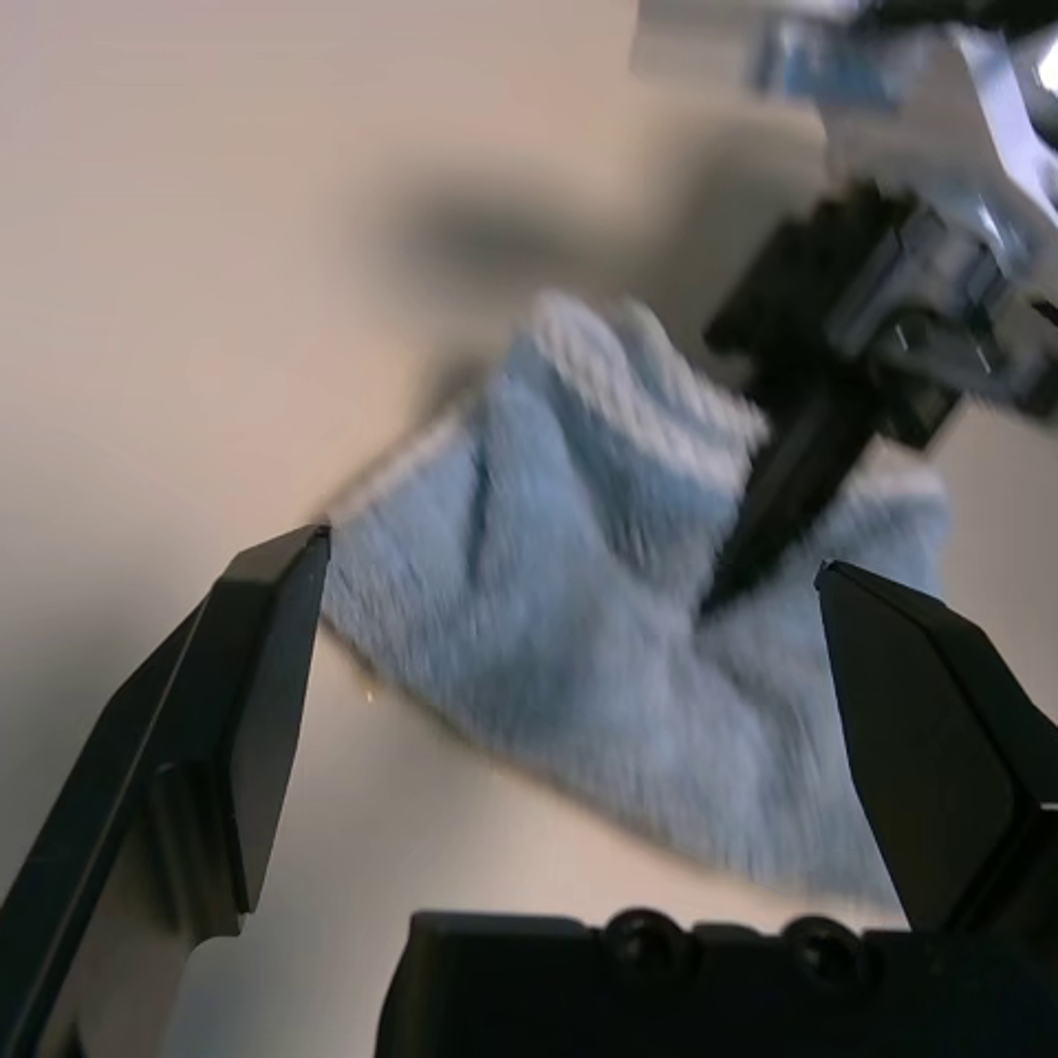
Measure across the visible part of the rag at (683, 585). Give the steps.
Actual span ≈ 9.1 cm
Endpoints: (568, 792), (751, 465)
Apparent span = √((751 − 568)² + (792 − 465)²) = 375 px
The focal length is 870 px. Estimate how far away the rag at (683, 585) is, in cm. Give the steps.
Distance from the camera = focal length × actual span / apparent span = 870 × 9.1 / 375 = 21.1 cm
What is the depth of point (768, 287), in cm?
22.1
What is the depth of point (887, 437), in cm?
22.3
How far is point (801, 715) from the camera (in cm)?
20.8
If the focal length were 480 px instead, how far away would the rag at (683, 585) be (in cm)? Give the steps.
Distance from the camera = focal length × actual span / apparent span = 480 × 9.1 / 375 = 11.6 cm
